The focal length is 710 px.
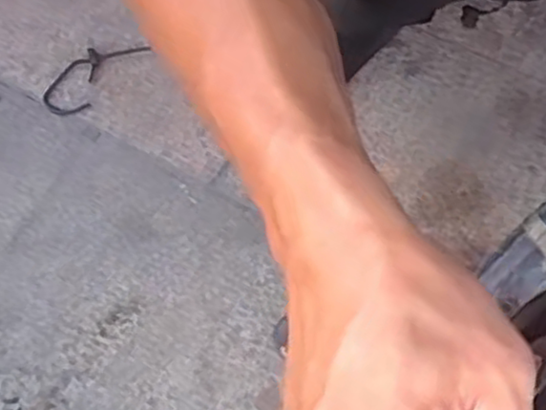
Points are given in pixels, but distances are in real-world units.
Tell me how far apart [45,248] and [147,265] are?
0.069m

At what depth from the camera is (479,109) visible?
53.6 centimetres

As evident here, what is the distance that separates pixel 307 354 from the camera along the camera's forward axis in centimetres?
22.4

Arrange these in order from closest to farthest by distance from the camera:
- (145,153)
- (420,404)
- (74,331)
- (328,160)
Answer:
(420,404) → (328,160) → (74,331) → (145,153)

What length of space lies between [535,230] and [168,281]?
23.3cm

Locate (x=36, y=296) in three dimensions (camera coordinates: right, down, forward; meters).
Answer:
(-0.153, 0.059, 0.464)

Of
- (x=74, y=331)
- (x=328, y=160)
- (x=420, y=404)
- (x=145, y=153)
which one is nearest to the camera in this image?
(x=420, y=404)

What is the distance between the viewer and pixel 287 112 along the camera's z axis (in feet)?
0.797

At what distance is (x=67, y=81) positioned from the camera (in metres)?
0.520

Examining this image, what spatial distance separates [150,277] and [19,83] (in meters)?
0.179

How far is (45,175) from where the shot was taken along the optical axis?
498 mm

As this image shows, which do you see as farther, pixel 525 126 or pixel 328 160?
pixel 525 126

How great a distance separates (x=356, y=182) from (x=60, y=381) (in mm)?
290

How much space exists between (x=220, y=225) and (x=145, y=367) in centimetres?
10.5

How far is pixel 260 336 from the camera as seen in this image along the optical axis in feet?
1.514

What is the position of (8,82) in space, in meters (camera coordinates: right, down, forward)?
(-0.197, -0.091, 0.519)

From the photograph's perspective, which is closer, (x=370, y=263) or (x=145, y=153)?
(x=370, y=263)

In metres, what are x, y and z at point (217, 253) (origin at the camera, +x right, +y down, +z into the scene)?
(-0.038, 0.032, 0.483)

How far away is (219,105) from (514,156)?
0.327m

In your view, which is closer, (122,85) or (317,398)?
(317,398)

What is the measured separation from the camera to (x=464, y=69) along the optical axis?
54.8 centimetres

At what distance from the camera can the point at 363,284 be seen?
0.217 meters

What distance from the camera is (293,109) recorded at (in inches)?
9.57
